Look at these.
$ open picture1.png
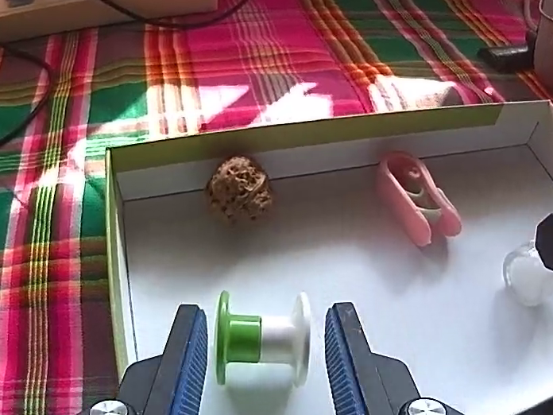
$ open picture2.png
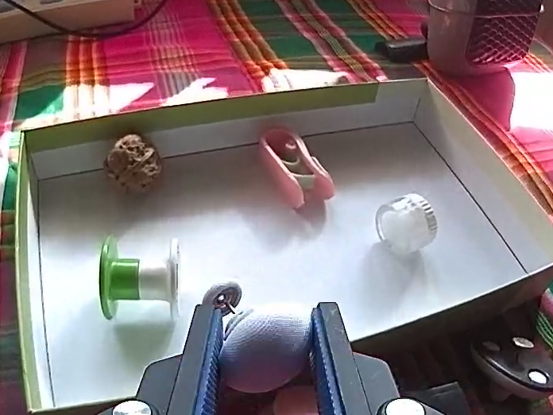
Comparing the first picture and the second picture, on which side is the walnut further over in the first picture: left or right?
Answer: Right
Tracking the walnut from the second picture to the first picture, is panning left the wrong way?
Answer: Yes
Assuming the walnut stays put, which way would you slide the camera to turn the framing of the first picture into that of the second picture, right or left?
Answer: Right
